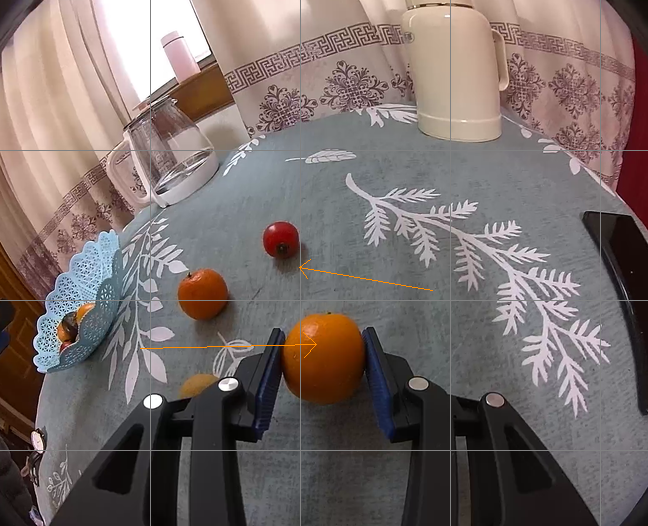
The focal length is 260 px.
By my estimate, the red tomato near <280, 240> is 193 millimeters from the camera.
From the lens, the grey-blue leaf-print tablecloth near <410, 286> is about 150 millimeters away.
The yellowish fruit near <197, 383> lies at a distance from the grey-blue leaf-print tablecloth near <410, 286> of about 138 millimeters.
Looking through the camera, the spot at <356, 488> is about 83 millimeters away.
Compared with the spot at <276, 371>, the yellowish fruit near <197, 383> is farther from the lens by 27 millimeters.
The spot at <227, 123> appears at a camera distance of 553 millimeters.
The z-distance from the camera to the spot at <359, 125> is 378 millimeters.
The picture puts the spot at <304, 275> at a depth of 185 millimeters.
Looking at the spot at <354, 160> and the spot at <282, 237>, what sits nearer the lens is the spot at <282, 237>.
